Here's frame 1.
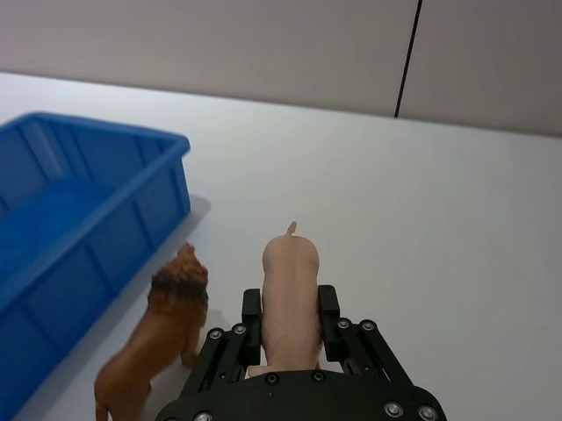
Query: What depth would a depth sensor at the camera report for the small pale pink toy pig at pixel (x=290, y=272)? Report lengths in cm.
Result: Approx. 17.1cm
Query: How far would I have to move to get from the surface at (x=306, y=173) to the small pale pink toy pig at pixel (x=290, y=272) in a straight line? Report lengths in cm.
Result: Approx. 21.5cm
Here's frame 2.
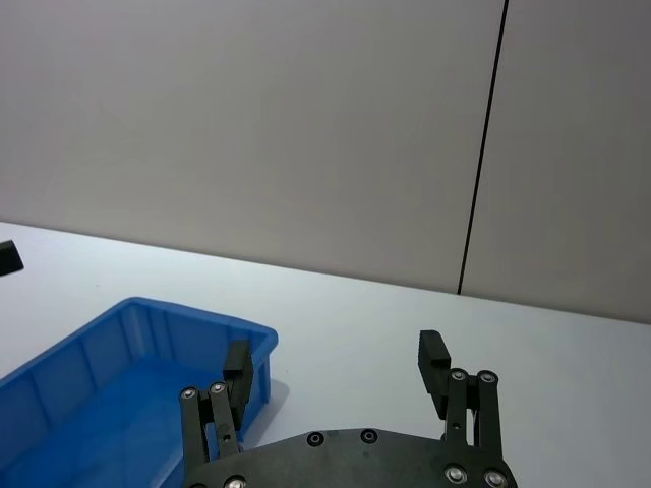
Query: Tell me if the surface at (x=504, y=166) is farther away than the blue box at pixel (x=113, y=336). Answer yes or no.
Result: Yes
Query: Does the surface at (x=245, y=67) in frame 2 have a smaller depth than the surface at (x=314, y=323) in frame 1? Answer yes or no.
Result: No
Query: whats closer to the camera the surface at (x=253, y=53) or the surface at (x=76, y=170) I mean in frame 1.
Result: The surface at (x=76, y=170)
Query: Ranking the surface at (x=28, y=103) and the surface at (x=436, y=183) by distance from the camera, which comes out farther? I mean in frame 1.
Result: The surface at (x=28, y=103)
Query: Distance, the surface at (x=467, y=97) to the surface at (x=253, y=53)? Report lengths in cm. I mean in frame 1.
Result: Approx. 28.6cm
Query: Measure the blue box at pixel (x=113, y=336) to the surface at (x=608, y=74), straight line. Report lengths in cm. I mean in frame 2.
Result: Approx. 57.2cm
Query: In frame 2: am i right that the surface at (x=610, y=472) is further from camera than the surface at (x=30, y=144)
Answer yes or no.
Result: No
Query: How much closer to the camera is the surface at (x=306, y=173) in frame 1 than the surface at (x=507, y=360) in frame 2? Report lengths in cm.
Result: 6.6cm
